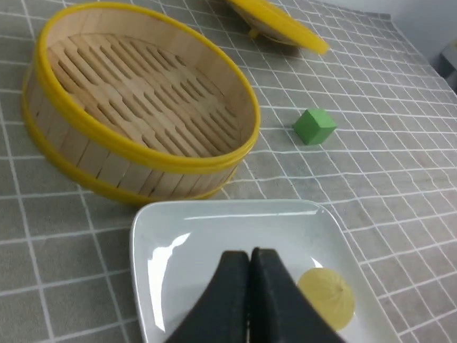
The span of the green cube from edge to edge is 4.7 cm.
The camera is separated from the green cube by 59.7 cm.
